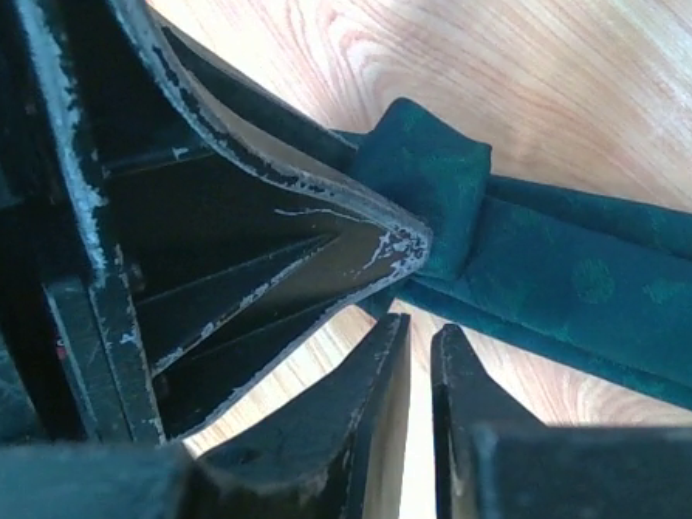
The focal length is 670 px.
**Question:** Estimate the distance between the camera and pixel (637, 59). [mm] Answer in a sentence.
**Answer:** Seen from the camera, pixel (637, 59) lies at a depth of 166 mm.

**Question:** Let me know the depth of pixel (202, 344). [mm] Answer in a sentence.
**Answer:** The depth of pixel (202, 344) is 140 mm.

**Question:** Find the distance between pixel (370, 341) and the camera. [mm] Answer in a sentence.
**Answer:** The distance from the camera to pixel (370, 341) comes out to 126 mm.

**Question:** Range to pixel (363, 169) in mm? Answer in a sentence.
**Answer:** The range from the camera to pixel (363, 169) is 179 mm.

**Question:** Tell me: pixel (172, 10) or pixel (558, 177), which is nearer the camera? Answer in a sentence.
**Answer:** Comparing pixel (172, 10) with pixel (558, 177), the nearer to the camera is pixel (558, 177).

